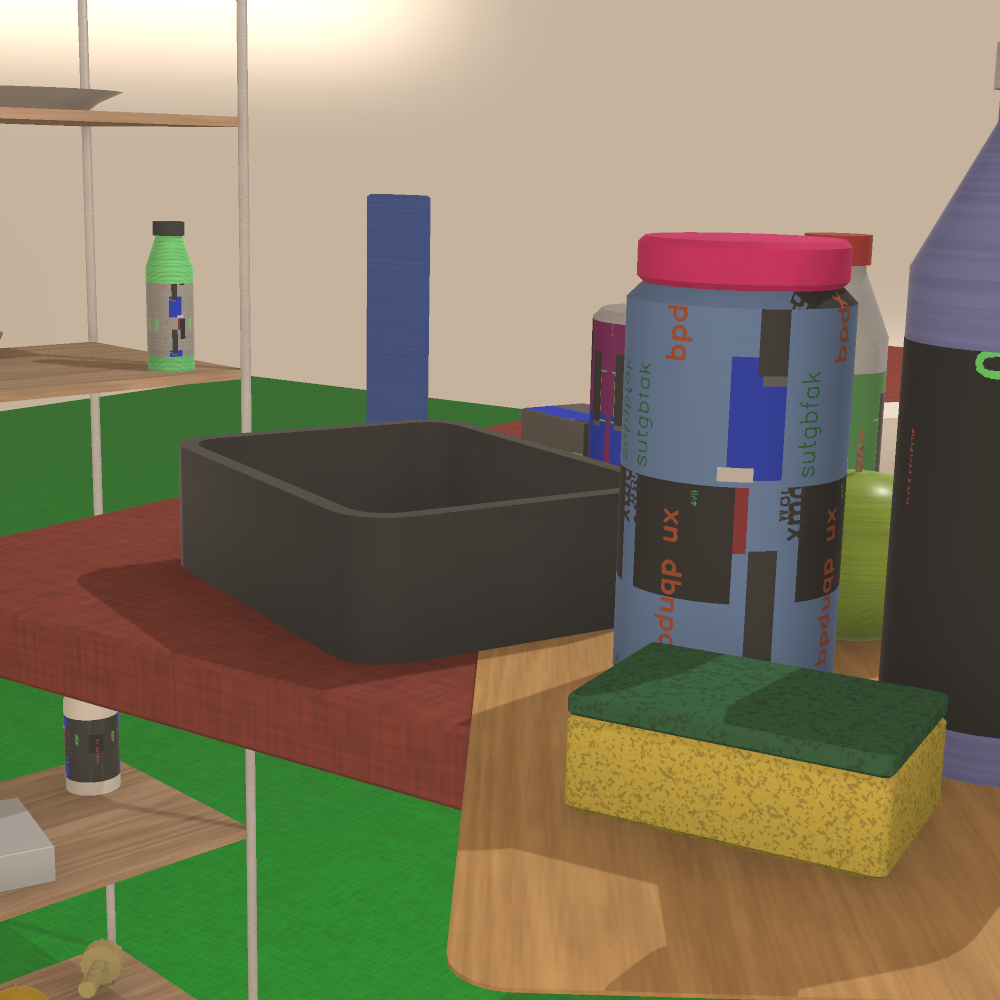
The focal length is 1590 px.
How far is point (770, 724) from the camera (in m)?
0.416
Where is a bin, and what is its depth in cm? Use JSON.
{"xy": [403, 558], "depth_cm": 56.0}
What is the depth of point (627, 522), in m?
0.529
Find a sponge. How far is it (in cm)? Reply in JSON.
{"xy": [758, 756], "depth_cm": 41.2}
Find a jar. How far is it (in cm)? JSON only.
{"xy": [735, 445], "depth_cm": 49.8}
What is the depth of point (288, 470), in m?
0.725
